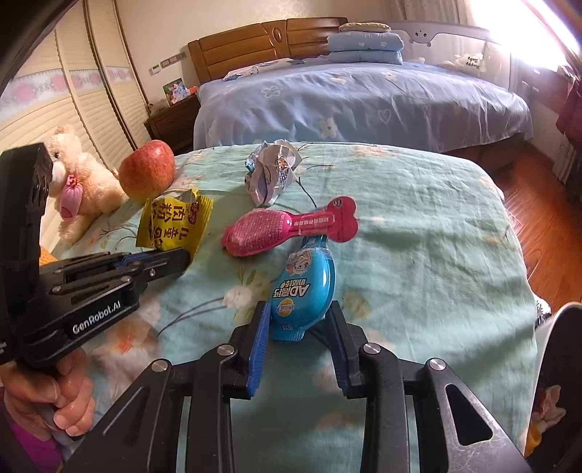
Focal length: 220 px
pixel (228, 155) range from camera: 29 cm.
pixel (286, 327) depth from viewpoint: 11 cm.
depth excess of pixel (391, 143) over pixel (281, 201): 24 cm.
